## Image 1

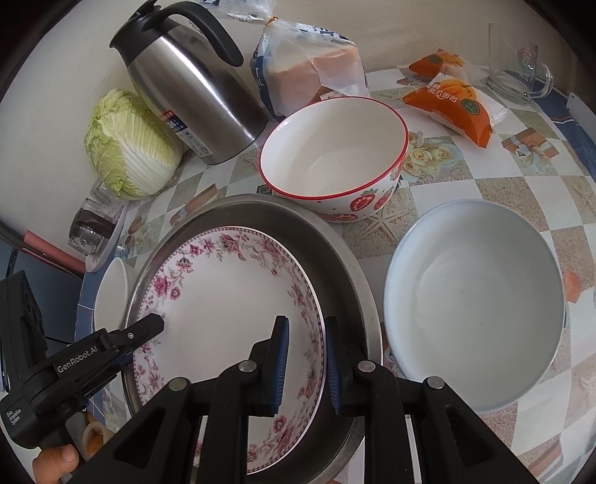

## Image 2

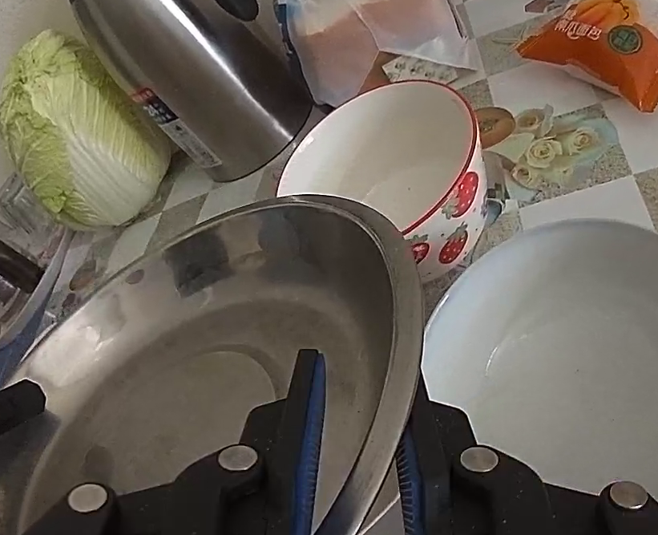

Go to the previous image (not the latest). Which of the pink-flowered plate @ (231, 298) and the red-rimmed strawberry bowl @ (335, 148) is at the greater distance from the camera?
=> The red-rimmed strawberry bowl
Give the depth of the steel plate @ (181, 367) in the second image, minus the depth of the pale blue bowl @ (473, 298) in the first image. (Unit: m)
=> 0.074 m
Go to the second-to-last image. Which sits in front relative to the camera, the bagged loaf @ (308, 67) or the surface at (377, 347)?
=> The surface at (377, 347)
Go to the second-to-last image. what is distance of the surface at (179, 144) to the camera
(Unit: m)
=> 0.324 m
